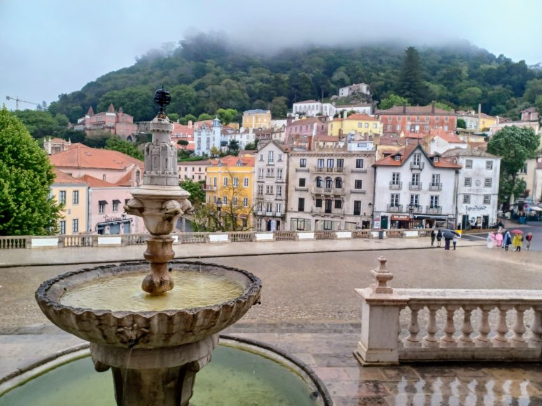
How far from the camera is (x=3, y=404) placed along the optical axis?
4.69 metres

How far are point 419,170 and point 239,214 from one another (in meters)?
23.6

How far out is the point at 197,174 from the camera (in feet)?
244

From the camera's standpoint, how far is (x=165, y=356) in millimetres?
3809

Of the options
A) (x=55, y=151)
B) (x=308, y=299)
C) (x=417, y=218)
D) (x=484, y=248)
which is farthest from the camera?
(x=55, y=151)

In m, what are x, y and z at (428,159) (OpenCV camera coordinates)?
(17.56, -4.85, 43.09)

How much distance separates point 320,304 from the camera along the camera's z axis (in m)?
12.2

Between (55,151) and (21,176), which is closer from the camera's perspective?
(21,176)

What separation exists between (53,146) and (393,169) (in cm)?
4847

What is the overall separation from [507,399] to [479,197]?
44.4 metres

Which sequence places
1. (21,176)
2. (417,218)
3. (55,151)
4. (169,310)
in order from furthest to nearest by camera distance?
(55,151)
(417,218)
(21,176)
(169,310)

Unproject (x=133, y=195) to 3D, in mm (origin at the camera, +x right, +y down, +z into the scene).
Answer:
(-1670, -97, 4707)

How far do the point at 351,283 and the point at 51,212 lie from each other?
2124 cm

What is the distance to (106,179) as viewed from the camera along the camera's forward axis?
149 feet

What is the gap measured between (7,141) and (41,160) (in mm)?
2314

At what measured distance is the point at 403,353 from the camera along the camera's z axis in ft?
19.0

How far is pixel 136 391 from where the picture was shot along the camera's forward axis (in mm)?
3992

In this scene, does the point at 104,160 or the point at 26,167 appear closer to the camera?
the point at 26,167

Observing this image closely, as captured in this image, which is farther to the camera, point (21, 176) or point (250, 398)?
point (21, 176)

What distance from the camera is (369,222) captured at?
45062mm

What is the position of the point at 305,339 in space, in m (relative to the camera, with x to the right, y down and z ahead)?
(0.62, 2.44, 6.88)

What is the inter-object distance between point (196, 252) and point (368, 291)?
61.7ft

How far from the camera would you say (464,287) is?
1506 centimetres
